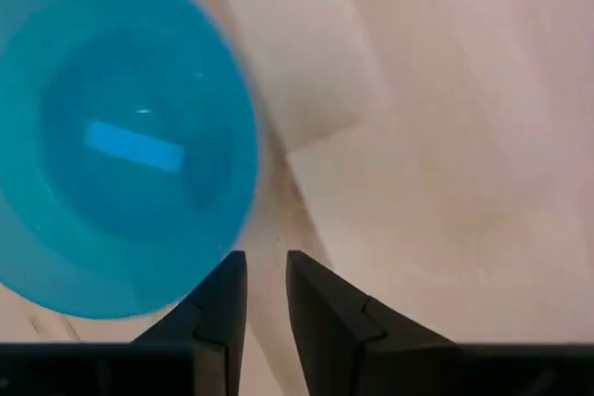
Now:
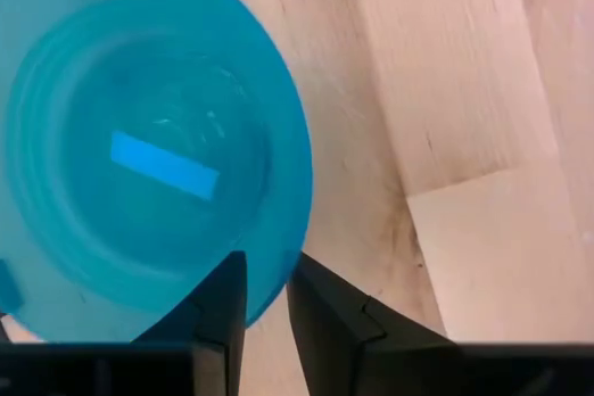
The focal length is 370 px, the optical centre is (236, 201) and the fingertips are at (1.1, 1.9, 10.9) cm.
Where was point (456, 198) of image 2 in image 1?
[324, 152]
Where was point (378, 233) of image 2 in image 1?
[266, 185]
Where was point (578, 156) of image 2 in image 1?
[408, 107]
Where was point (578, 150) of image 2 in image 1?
[407, 102]
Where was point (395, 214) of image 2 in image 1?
[278, 169]
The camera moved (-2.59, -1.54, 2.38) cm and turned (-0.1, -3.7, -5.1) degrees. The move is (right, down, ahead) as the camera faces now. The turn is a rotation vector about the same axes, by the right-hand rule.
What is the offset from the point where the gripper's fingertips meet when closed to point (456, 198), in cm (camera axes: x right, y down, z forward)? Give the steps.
Same point in image 1: (324, 152)
Lens distortion: small
Corrected for the turn = (324, 152) rotated by (0.1, 3.7, 5.1) degrees = (354, 160)
Parallax in x = 354 − 456 = -102 px
Pixels from centre = 354 − 236 = 118 px
Depth = (focal length × move right − pixels from centre × move ahead) ÷ parallax = (370 × (-2.59) − 118 × 2.38) ÷ (-102) = (-958.3 − 280.84) ÷ (-102) = -1239.14 ÷ (-102) = 12.1 cm
Right of the camera = (x − centre x) × depth ÷ focal length = (456 − 236) × 12.1 ÷ 370 = 7.2 cm
Down from the camera = (y − centre y) × depth ÷ focal length = (198 − 201) × 12.1 ÷ 370 = -0.1 cm
Offset = (right, down, depth) − fingertips = (7.2, -0.1, 12.1) − (1.1, 1.9, 10.9) = (6.1, -2.0, 1.2) cm
If I closed now, would that point be between the fingertips? no
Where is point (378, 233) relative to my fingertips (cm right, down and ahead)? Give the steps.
Same point in image 1: (266, 185)
Lens distortion: small
Corrected for the turn = (266, 185) rotated by (0.1, 3.7, 5.1) degrees = (292, 188)
Parallax in x = 292 − 378 = -86 px
Pixels from centre = 292 − 236 = 56 px
Depth = (focal length × move right − pixels from centre × move ahead) ÷ parallax = (370 × (-2.59) − 56 × 2.38) ÷ (-86) = (-958.3 − 133.28) ÷ (-86) = -1091.58 ÷ (-86) = 12.7 cm
Right of the camera = (x − centre x) × depth ÷ focal length = (378 − 236) × 12.7 ÷ 370 = 4.9 cm
Down from the camera = (y − centre y) × depth ÷ focal length = (233 − 201) × 12.7 ÷ 370 = 1.1 cm
Offset = (right, down, depth) − fingertips = (4.9, 1.1, 12.7) − (1.1, 1.9, 10.9) = (3.8, -0.8, 1.8) cm
If I closed now, would that point be between the fingertips? no
